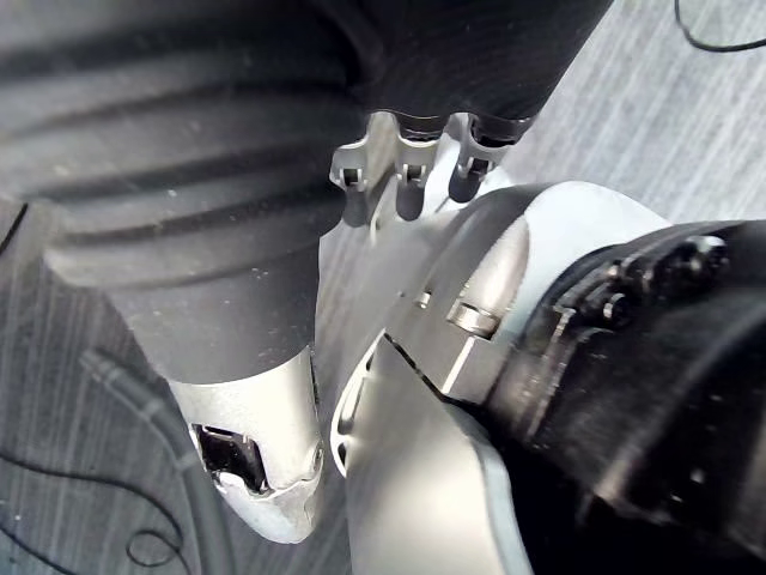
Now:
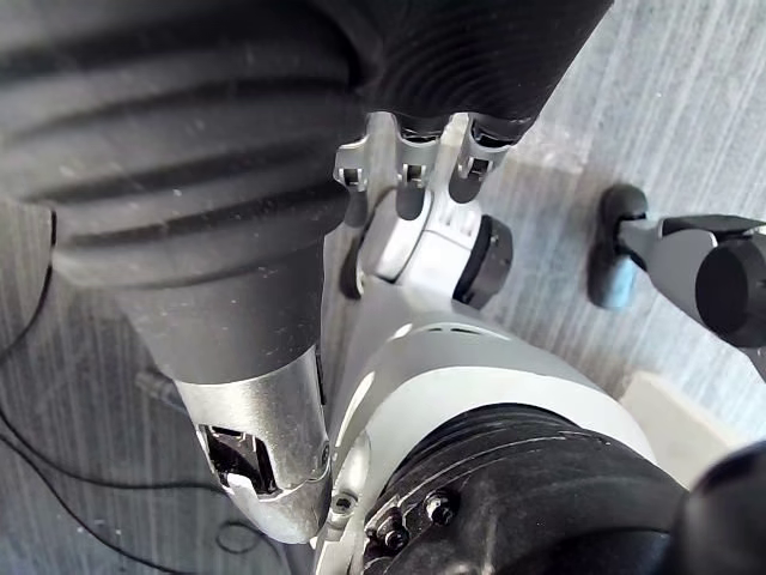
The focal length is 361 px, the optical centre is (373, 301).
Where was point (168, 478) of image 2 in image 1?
[88, 469]
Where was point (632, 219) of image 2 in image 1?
hidden
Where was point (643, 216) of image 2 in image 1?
hidden
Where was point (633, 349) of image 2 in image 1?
hidden
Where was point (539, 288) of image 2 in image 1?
hidden
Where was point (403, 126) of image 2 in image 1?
on the gripper
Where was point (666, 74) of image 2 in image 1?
[667, 179]
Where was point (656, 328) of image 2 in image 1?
hidden
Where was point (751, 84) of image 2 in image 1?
[741, 204]
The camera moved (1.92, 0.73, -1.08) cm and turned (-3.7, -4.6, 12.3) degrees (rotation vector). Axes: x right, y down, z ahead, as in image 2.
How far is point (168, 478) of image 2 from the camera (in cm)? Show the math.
Match in image 1: (88, 469)
Lens distortion: small
With the camera's turn undone = (88, 469) rotated by (3.7, 4.6, -12.3) degrees = (175, 482)
Parallax in x = 175 - 168 = 7 px, too small to triangulate
Estimated depth ≈ 76.0 cm
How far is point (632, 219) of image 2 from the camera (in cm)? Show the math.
Match in image 1: hidden, so can't triangulate
Estimated depth ≈ 52.3 cm
